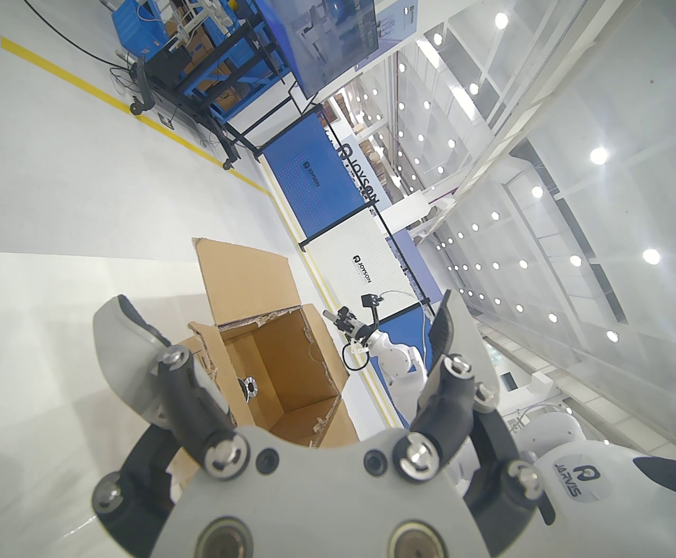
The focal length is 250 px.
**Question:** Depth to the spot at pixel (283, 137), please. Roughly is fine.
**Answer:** The spot at pixel (283, 137) lies at roughly 135 in from the camera.

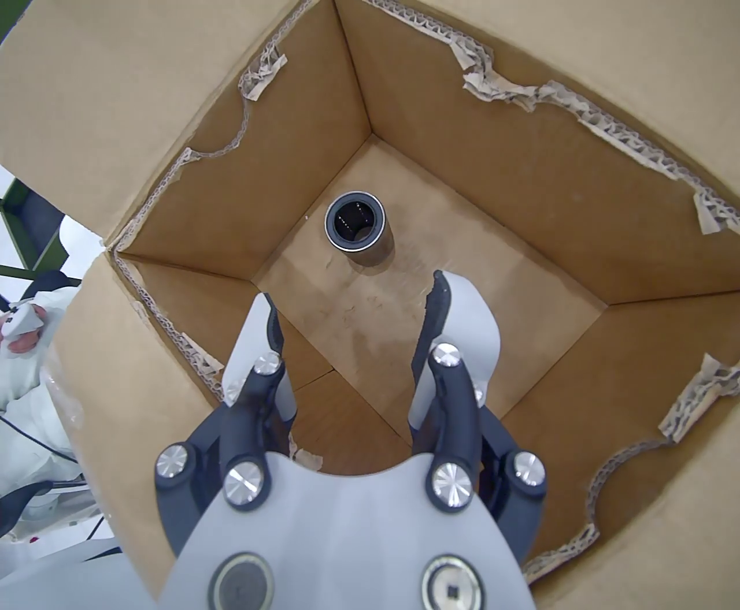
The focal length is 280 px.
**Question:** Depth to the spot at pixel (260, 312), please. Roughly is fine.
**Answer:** The spot at pixel (260, 312) lies at roughly 4 in from the camera.

